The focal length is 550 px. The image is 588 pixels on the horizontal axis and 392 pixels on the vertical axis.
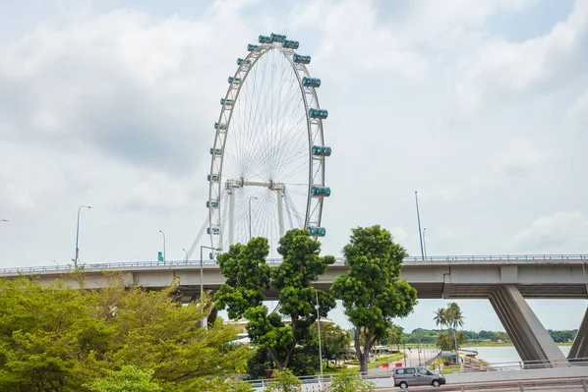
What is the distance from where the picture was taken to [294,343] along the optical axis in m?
46.9

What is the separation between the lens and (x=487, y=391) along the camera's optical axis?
3115cm

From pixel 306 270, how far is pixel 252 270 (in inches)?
188

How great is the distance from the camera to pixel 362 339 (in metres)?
54.4

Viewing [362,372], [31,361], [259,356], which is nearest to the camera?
[31,361]

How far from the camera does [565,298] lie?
6695 centimetres

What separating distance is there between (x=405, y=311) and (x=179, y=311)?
2751 cm

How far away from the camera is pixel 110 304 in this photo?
28286mm

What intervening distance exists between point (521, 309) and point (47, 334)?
4316cm

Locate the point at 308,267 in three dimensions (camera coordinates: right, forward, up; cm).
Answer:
(122, 4697, -616)

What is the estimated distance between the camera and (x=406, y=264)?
5319cm

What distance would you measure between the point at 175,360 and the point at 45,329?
17.5 ft

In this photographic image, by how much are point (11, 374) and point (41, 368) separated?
1025 mm

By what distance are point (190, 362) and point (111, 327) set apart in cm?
347

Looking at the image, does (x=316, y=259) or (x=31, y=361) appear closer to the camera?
(x=31, y=361)

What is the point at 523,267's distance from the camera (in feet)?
173

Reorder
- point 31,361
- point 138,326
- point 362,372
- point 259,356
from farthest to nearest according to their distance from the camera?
point 259,356 → point 362,372 → point 138,326 → point 31,361

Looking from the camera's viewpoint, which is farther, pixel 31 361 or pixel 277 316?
pixel 277 316

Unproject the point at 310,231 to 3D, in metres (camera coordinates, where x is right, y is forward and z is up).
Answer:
(1.57, 52.94, -3.43)

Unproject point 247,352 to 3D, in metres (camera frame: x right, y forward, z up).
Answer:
(-2.15, 25.24, -7.21)

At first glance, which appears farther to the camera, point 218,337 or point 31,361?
point 218,337

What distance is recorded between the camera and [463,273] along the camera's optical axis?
53.6 metres

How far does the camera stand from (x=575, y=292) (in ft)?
201
